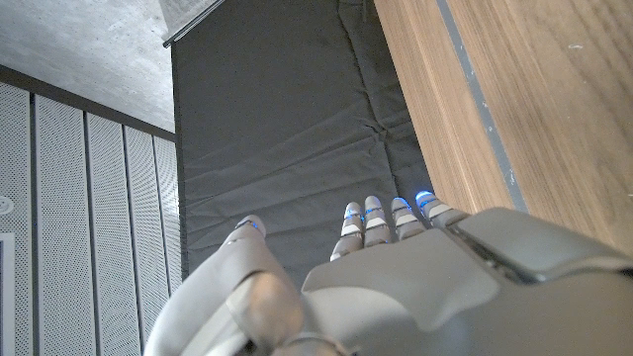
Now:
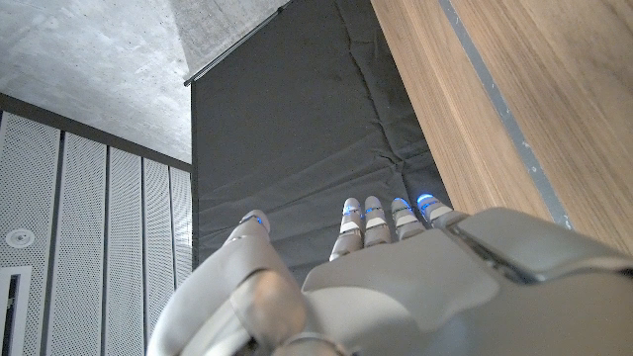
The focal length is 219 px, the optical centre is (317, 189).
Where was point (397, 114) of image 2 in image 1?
[382, 82]
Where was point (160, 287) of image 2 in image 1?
[150, 255]
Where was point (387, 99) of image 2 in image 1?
[373, 66]
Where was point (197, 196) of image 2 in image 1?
[182, 164]
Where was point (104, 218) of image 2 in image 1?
[86, 185]
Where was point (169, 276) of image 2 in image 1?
[158, 246]
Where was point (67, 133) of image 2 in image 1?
[37, 96]
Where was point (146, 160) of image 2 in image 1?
[128, 128]
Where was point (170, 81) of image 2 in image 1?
[148, 41]
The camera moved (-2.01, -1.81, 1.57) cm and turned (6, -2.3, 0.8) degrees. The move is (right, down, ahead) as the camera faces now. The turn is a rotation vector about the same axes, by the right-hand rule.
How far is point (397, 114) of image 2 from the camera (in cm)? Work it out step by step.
In image 1: (382, 82)
Lens distortion: small, but non-square pixels can throw off triangulation
Estimated depth ≈ 61.3 cm
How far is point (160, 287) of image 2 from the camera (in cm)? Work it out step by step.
In image 1: (150, 255)
Lens distortion: small, but non-square pixels can throw off triangulation
Estimated depth ≈ 144.1 cm
